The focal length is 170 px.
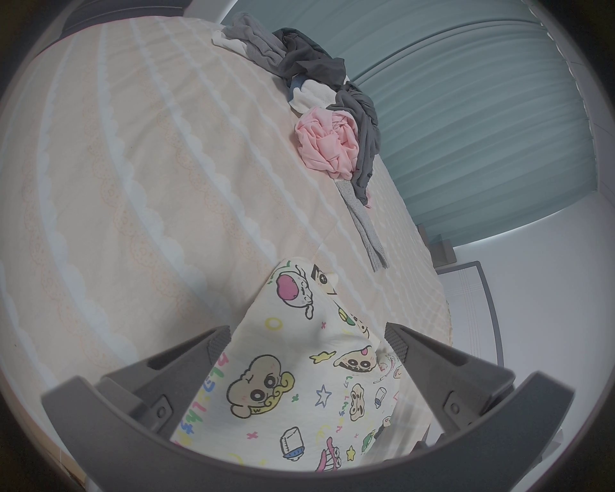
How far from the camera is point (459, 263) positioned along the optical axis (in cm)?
119.2

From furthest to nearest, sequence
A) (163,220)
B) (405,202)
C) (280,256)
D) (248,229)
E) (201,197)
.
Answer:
(405,202) → (280,256) → (248,229) → (201,197) → (163,220)

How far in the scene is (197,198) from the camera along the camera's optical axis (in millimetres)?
134

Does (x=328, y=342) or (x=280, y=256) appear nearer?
(x=328, y=342)

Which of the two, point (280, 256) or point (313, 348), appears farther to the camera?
point (280, 256)

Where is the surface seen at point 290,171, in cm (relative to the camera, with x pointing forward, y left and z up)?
(24.2, 2.6, 11.5)

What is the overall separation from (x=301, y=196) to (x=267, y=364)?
21.4 centimetres

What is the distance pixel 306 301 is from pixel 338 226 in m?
0.182

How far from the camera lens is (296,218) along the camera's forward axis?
0.224 meters

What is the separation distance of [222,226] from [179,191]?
0.170 feet

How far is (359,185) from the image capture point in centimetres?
36.0

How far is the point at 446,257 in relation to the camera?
1243mm

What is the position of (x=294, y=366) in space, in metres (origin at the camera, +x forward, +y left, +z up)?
(0.108, 0.009, -0.090)

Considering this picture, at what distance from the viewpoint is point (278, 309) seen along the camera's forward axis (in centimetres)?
12.6

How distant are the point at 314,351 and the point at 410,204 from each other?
5.196 ft

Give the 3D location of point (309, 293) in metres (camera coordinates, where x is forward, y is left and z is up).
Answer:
(0.156, -0.003, -0.045)

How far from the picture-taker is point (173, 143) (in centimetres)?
12.3

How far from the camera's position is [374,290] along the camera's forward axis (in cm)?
33.4

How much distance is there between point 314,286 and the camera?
6.55 inches

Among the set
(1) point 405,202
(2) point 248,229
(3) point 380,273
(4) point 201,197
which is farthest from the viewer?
(1) point 405,202

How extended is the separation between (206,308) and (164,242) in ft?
0.207

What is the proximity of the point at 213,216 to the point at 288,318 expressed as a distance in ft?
0.372

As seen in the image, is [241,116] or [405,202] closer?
[241,116]
